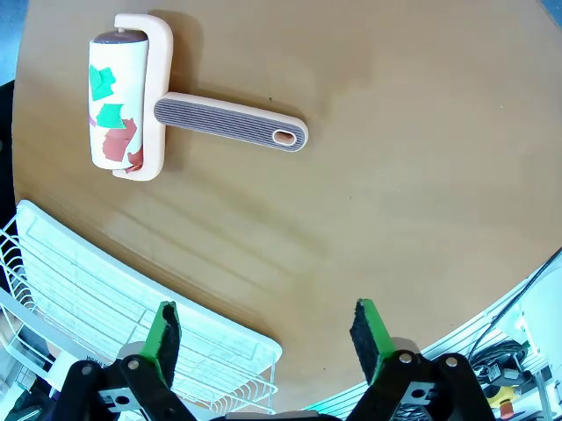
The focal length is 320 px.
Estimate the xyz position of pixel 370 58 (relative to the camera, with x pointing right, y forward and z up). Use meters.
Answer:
(0.059, 0.190, 0.106)

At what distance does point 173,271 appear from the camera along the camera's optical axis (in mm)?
366

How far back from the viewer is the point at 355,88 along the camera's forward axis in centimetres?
20.5

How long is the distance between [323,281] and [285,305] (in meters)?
0.066

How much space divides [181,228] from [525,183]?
329mm

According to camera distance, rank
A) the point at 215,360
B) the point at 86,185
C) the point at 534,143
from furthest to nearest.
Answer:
the point at 215,360 > the point at 86,185 > the point at 534,143

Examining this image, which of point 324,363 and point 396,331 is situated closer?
point 396,331

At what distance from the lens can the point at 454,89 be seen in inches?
7.39

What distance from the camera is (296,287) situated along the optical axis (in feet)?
1.110

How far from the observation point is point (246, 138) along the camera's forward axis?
221 mm

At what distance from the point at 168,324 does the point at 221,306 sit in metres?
0.281

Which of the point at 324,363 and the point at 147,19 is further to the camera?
the point at 324,363

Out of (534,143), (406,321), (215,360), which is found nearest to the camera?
(534,143)

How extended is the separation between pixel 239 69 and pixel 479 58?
6.73 inches

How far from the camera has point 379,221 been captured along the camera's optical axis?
0.873 feet

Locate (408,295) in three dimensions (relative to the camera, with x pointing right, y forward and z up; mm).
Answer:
(135, 316, -84)

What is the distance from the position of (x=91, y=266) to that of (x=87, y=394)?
34.8 cm

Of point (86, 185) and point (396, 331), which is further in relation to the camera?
point (396, 331)

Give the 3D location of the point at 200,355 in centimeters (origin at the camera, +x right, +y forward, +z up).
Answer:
(-12.0, 43.1, -20.6)

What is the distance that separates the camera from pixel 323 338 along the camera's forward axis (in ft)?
1.294

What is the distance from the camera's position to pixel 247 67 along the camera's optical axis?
0.683 ft

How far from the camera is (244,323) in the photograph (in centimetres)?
40.4

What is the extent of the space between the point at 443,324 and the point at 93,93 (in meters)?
0.426
